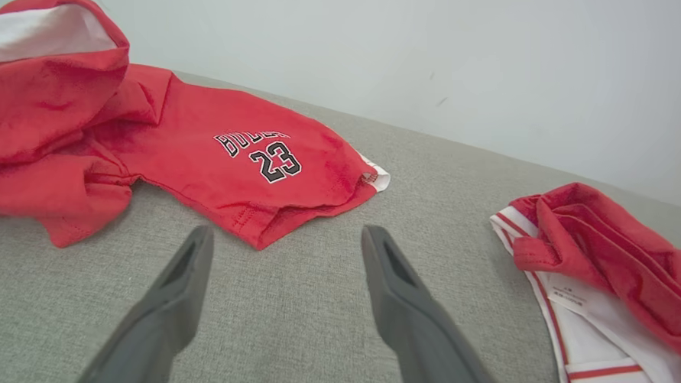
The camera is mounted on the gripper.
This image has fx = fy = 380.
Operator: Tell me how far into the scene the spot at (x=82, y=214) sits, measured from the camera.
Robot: 17.7 centimeters.
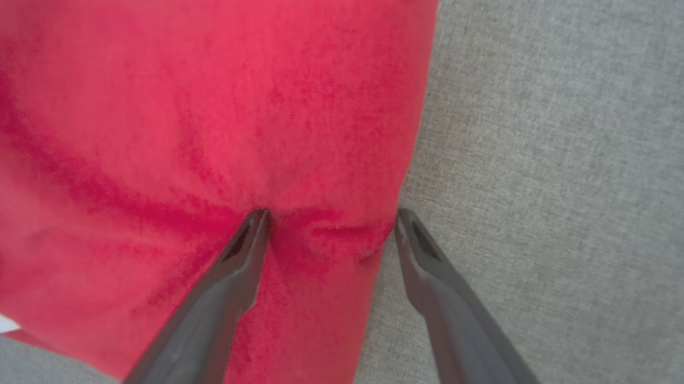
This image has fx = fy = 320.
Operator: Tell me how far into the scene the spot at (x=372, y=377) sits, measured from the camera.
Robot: 11.5 centimeters.
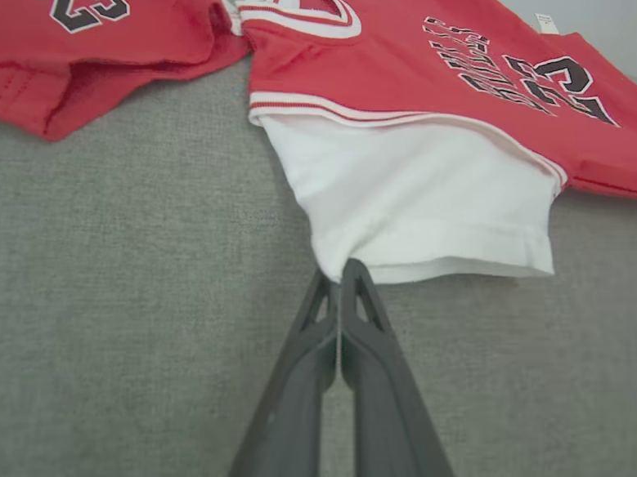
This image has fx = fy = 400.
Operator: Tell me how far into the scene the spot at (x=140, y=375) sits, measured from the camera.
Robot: 12.1 centimeters.
